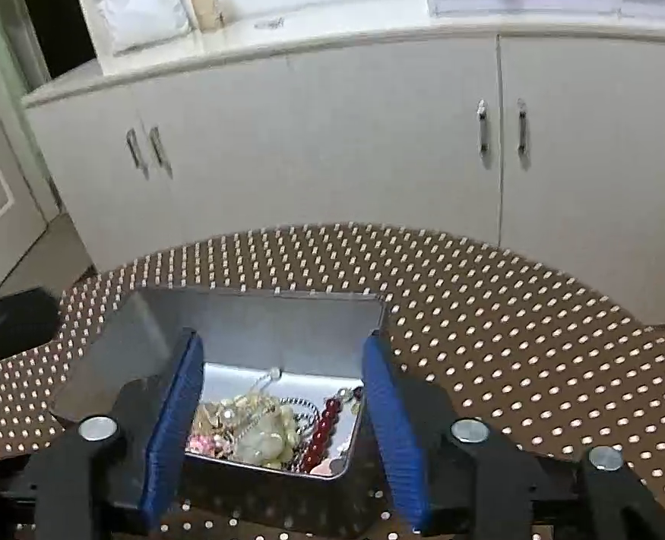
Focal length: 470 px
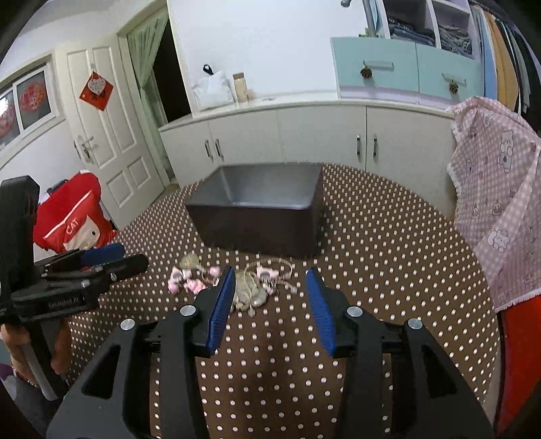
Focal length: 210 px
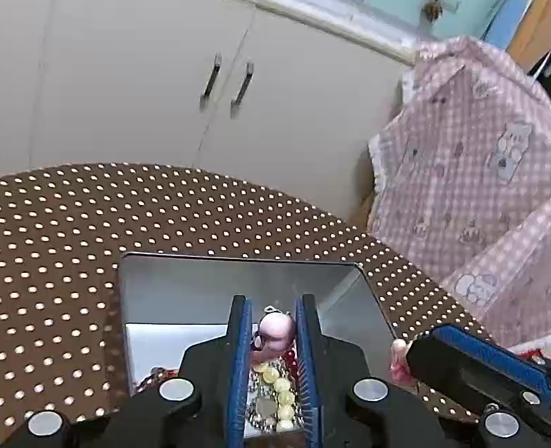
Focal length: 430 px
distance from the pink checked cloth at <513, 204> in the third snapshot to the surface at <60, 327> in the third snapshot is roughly 76.5 cm
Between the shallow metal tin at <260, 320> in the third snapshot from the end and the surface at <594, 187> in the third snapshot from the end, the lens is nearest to the shallow metal tin at <260, 320> in the third snapshot from the end.
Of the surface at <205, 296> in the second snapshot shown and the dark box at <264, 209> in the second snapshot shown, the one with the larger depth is the dark box at <264, 209> in the second snapshot shown.
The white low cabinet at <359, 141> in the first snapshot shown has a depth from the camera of 84.8 cm.
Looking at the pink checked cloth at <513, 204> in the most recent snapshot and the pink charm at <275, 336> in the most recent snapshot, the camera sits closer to the pink charm.
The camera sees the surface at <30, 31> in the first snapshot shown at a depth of 180.1 cm.
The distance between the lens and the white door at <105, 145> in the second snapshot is 131.4 cm.
